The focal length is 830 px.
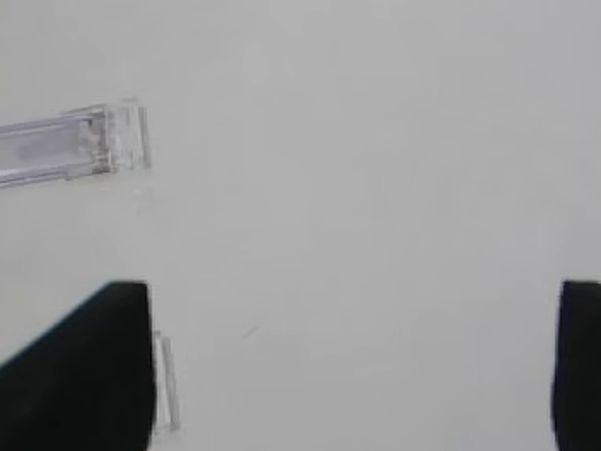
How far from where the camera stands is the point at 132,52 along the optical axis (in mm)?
437

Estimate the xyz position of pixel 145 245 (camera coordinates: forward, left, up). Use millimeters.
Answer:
(375, 68, -8)

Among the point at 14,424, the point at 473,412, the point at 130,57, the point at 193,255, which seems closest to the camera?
the point at 14,424

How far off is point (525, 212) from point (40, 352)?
1.029 feet

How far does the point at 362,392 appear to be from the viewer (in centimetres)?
33.8

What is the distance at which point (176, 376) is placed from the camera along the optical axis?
13.52 inches

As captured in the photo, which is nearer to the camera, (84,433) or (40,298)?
(84,433)

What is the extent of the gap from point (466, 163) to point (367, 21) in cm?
10.6

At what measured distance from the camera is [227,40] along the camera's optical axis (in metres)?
0.441

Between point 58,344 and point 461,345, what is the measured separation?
0.268 m

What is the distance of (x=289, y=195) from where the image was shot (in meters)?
0.388

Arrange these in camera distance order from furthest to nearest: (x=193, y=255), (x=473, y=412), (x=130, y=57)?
(x=130, y=57)
(x=193, y=255)
(x=473, y=412)

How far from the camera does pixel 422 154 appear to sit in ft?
1.312

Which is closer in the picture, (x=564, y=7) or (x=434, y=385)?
(x=434, y=385)

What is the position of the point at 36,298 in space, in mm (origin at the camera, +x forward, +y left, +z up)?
(363, 110, -30)

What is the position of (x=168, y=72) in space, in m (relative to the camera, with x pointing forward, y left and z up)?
(0.428, 0.068, 0.079)

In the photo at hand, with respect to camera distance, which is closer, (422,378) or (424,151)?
(422,378)

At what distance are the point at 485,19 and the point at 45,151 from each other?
24.0 cm

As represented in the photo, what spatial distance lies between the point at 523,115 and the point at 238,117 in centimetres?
14.3

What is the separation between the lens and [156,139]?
15.98 inches

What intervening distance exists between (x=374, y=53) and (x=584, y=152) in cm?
12.0

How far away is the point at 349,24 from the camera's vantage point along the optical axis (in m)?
0.447

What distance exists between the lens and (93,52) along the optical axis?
43.7cm
